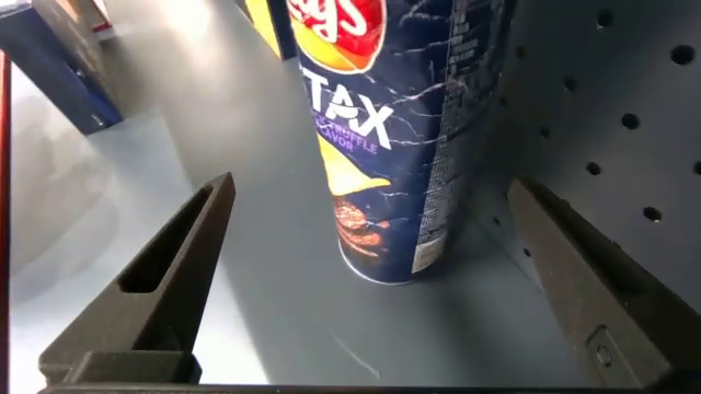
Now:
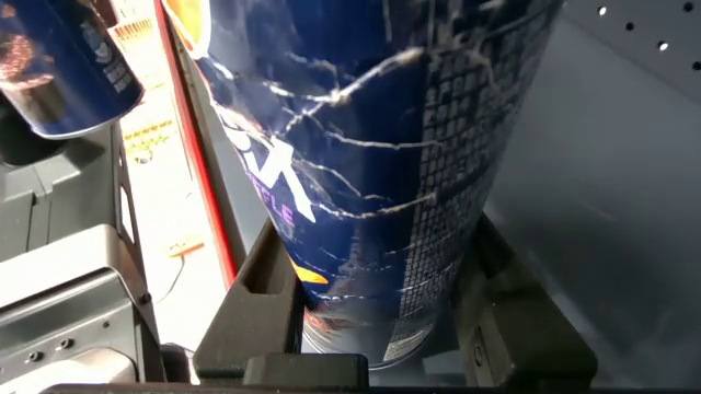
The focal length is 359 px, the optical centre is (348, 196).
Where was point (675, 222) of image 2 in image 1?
[450, 356]
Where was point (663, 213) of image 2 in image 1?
[441, 346]
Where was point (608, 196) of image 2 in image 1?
[395, 329]
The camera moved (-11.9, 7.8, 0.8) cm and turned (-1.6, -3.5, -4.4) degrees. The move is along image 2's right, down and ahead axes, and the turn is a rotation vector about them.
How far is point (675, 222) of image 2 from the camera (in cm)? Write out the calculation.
In image 1: (450, 356)
Lens distortion: small
Without the rotation = (450, 356) rotated by (1.6, 3.5, 4.4) degrees = (460, 355)
Parallax in x = 460 - 675 = -215 px
Pixels from centre = 460 - 348 = 112 px
Depth = (focal length · move right - pixels from centre · move ahead) / parallax = (359 · (-11.9) - 112 · 0.8) / (-215) = (-4272.1 - 89.6) / (-215) = -4361.7 / (-215) = 20.3 cm
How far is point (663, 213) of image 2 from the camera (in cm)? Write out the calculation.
In image 1: (441, 346)
Lens distortion: small
Without the rotation = (441, 346) rotated by (1.6, 3.5, 4.4) degrees = (452, 344)
Parallax in x = 452 - 663 = -211 px
Pixels from centre = 452 - 348 = 104 px
Depth = (focal length · move right - pixels from centre · move ahead) / parallax = (359 · (-11.9) - 104 · 0.8) / (-211) = (-4272.1 - 83.2) / (-211) = -4355.3 / (-211) = 20.6 cm
